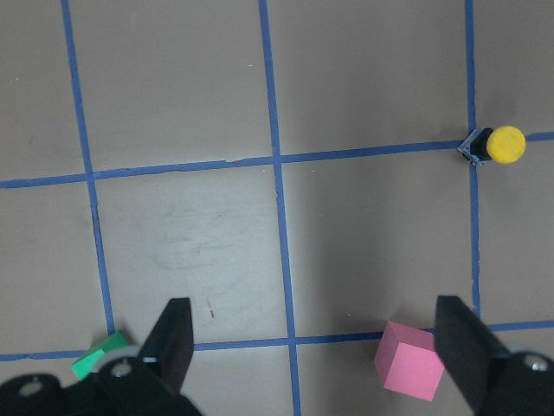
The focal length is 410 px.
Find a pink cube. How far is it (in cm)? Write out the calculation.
Pixel: (409, 360)
Opposite edges: (400, 393), (419, 329)
Size in pixels = √((419 - 400)² + (393 - 329)²) = 67 px
Real size ≈ 8.1 cm
Distance from the camera = focal length × real size / size in pixels = 410 × 8.1 / 67 = 49.6 cm
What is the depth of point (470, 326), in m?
0.12
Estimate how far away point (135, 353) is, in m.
0.11
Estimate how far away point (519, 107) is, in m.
0.49
